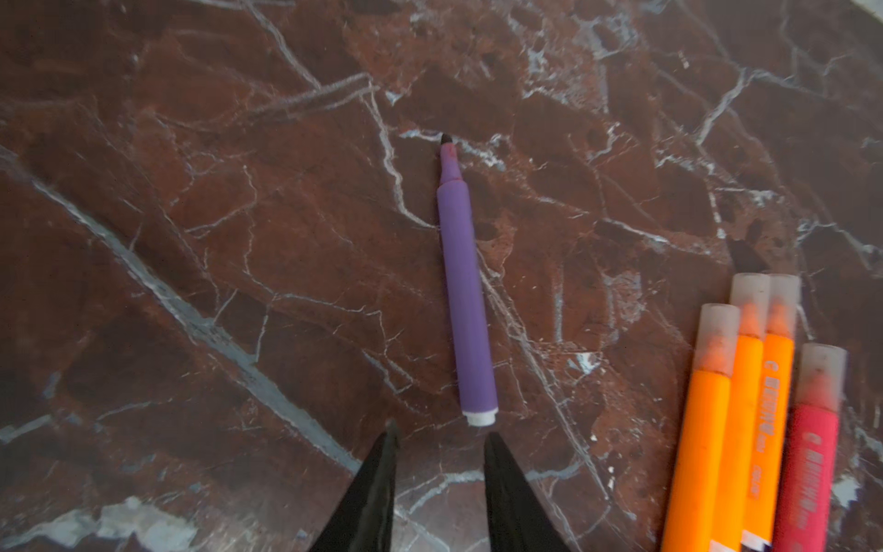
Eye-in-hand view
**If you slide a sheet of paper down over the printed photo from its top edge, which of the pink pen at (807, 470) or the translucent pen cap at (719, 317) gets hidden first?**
The translucent pen cap

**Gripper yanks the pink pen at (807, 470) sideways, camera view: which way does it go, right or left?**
Left

